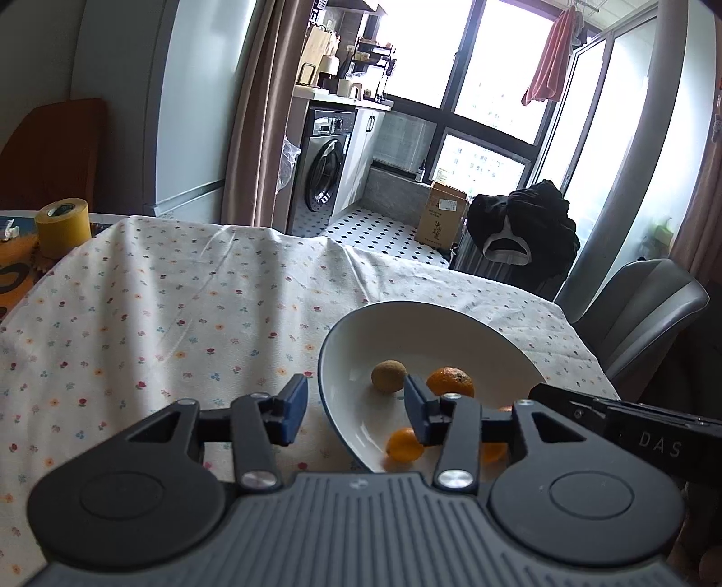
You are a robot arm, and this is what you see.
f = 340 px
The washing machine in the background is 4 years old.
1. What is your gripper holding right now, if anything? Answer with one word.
Nothing
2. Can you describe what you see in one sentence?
A white bowl with a brown round fruit and some orange fruits sits on a table covered with a patterned cloth, with a washing machine and large windows in the background.
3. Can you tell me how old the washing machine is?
4 years old
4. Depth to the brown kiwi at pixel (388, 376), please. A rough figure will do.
0.25 m or so.
